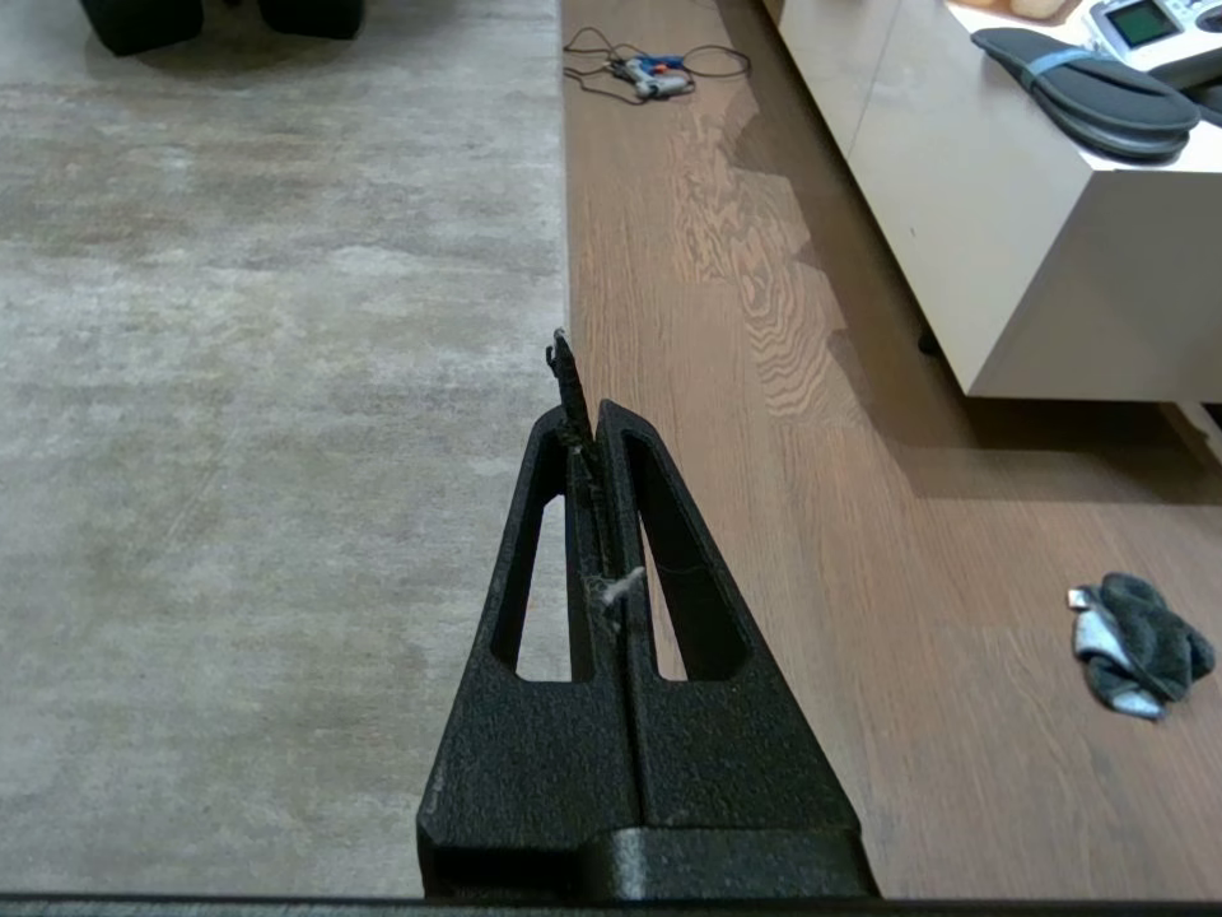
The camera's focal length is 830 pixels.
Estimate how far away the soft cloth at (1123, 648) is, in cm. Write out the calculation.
Physical span ~ 11.0 cm
Endpoints: (1089, 683), (1166, 605)
Apparent span = sqrt((1166 - 1089)**2 + (683 - 605)**2) = 110 px
Depth = focal length * physical span / apparent span = 830 * 11.0 / 110 = 83.0 cm
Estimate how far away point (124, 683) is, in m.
0.829
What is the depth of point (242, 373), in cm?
113.1
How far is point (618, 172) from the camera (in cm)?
154.4
